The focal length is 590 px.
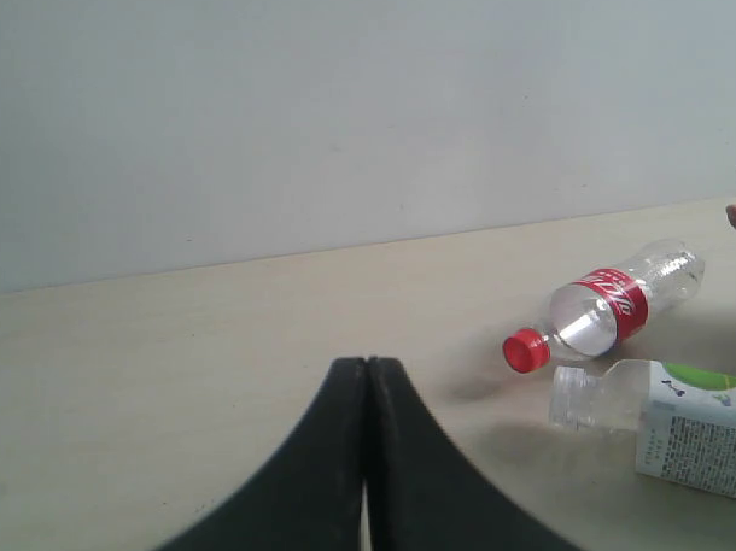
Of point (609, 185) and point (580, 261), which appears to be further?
point (609, 185)

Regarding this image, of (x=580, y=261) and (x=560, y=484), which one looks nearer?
(x=560, y=484)

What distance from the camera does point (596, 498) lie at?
14.64 inches

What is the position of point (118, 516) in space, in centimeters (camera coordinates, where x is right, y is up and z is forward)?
(-15.3, -14.7, 37.6)

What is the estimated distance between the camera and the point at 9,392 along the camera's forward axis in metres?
0.49

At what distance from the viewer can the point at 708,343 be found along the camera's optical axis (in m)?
0.52

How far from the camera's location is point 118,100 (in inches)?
22.90

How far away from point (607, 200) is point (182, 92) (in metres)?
0.54

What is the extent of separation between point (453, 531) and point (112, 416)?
0.45 m

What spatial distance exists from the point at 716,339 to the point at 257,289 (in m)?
0.43

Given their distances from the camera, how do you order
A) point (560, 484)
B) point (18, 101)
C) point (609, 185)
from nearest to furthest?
1. point (560, 484)
2. point (18, 101)
3. point (609, 185)

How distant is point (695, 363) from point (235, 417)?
36.9cm

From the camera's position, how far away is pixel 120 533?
1.196ft

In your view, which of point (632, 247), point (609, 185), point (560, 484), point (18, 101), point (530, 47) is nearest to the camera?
point (560, 484)

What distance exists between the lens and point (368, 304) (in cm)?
59.7

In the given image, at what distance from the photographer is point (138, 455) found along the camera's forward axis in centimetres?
42.2

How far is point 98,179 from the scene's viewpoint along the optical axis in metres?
0.62

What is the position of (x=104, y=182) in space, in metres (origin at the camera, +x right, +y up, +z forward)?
(-0.276, 0.097, 0.620)

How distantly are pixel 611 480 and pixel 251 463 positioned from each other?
9.17 inches

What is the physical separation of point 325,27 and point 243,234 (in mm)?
246

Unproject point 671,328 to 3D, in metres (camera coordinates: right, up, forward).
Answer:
(0.271, -0.047, 0.541)

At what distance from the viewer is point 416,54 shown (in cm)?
62.2

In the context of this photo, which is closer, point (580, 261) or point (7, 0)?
point (7, 0)
